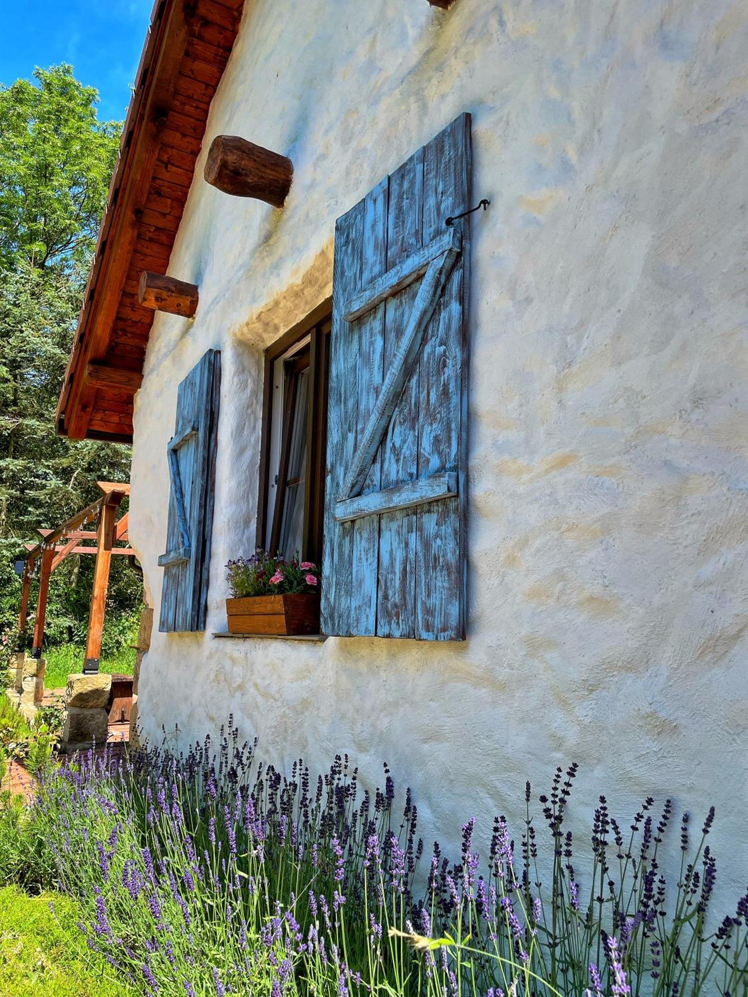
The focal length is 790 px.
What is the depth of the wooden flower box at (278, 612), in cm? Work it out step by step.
Edges: (227, 614), (319, 614)
Physical span ≈ 39.0 cm
Apparent span = 319 - 227 = 92 px
Distance = focal length * physical span / apparent span = 790 * 39.0 / 92 = 334.9 cm
